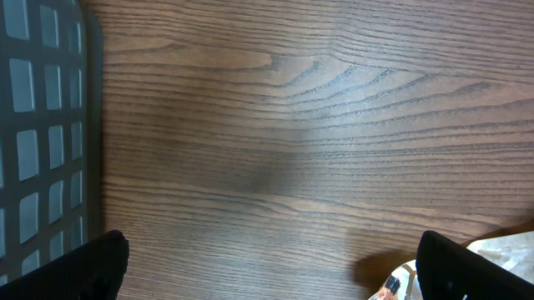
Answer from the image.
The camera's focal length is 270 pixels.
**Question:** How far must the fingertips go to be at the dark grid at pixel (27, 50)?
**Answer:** roughly 15.5 centimeters

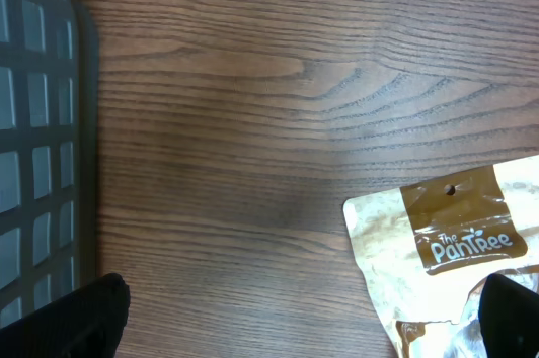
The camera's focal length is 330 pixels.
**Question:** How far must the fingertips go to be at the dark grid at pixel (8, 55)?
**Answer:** roughly 15.6 centimeters

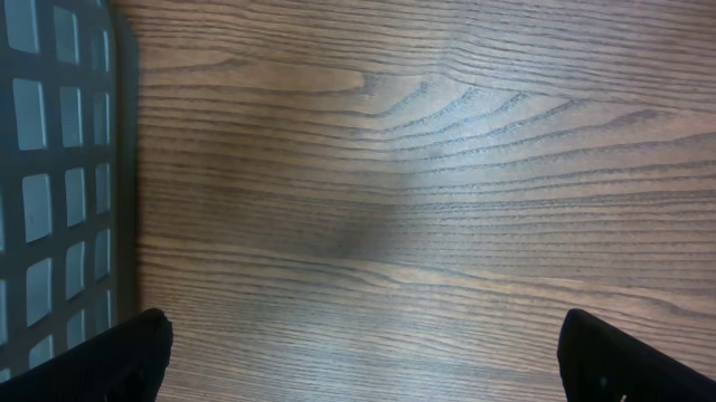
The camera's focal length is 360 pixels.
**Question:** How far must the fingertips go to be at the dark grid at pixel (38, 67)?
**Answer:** roughly 15.6 centimeters

